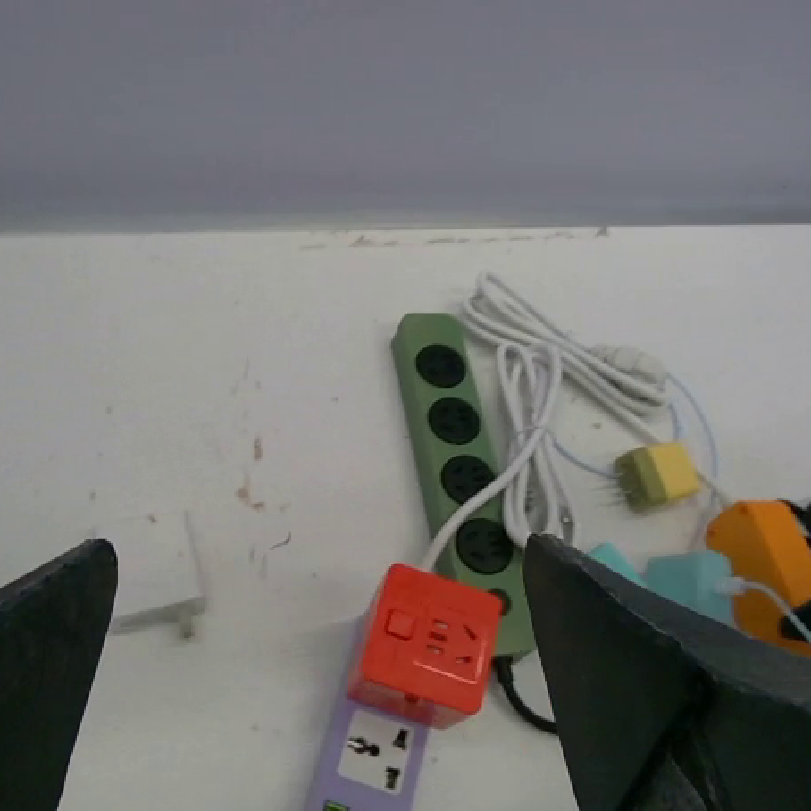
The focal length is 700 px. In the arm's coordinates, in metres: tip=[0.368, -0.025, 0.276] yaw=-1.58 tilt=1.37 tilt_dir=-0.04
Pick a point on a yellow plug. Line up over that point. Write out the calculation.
Yellow plug: pixel (656, 474)
Spot straight below the gripper: (263, 723)
Error right in the picture ≈ 0.258 m
Error up in the picture ≈ 0.160 m
Picture right, in the arm's axes = (cos(yaw), sin(yaw)) = (cos(-1.58), sin(-1.58)) = (-0.009, -1.000)
Picture up, in the arm's axes = (-sin(yaw), cos(yaw)) = (1.000, -0.009)
Move = error right × picture right + error up × picture up = 0.258 × (-0.009, -1.000) + 0.160 × (1.000, -0.009) = (0.158, -0.259) m
New position = tip + move = (0.368, -0.025) + (0.158, -0.259) = (0.526, -0.284) m
Length of the move = √(0.158² + (-0.259)²) = 0.303 m
Lined up to begin with (within 0.02 m)? 0.303 ≥ 0.02, so no
